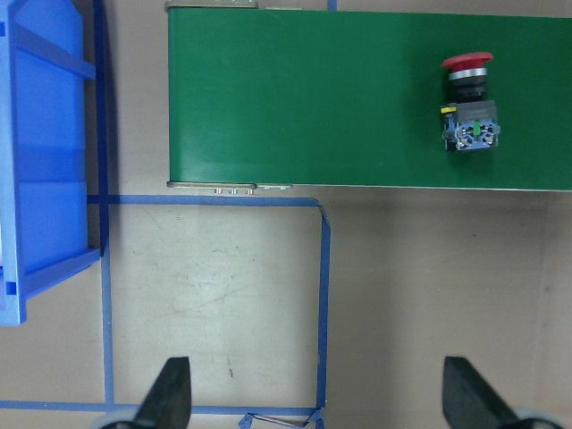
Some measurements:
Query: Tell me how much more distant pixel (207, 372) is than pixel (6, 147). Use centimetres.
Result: 16.4 cm
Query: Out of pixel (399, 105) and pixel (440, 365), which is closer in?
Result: pixel (399, 105)
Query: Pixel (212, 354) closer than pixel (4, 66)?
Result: no
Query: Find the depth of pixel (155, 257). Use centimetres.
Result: 45.2 cm
